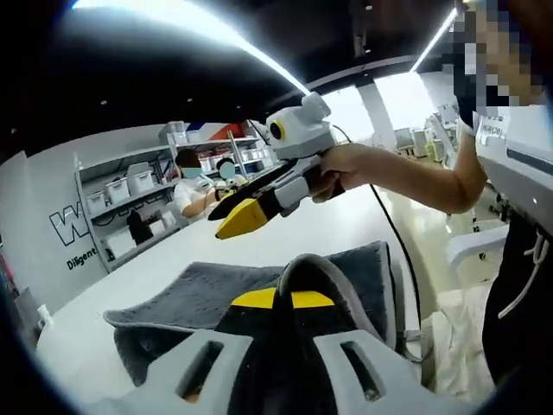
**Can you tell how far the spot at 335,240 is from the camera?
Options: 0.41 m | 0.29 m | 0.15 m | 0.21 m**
0.29 m

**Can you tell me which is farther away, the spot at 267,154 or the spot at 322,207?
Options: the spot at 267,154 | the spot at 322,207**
the spot at 267,154

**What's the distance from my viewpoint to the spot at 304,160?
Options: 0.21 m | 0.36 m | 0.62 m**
0.21 m

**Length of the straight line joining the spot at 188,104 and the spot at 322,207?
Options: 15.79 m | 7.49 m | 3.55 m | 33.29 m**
3.55 m

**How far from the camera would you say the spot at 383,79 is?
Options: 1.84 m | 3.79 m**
3.79 m

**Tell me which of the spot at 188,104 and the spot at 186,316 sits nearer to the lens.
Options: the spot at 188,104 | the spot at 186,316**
the spot at 186,316

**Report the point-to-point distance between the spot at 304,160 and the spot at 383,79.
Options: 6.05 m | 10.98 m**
6.05 m

